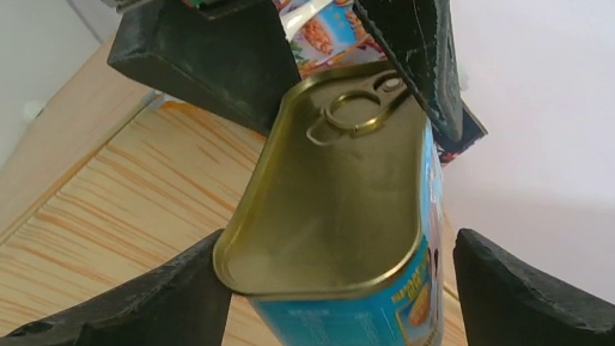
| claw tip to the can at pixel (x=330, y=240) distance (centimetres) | 3.3 |
